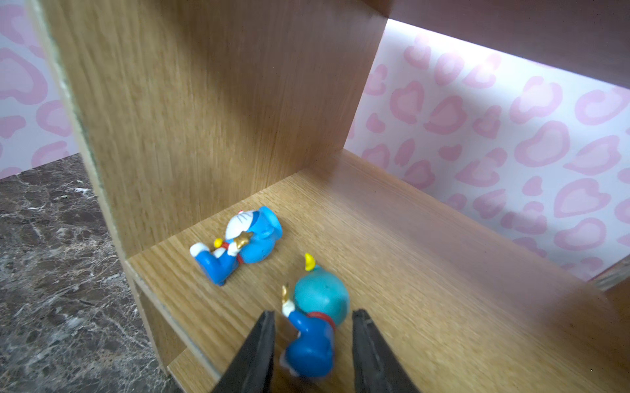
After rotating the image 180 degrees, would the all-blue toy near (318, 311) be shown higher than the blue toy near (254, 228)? yes
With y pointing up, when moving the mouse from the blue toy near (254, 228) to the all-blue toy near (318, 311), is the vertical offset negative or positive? negative
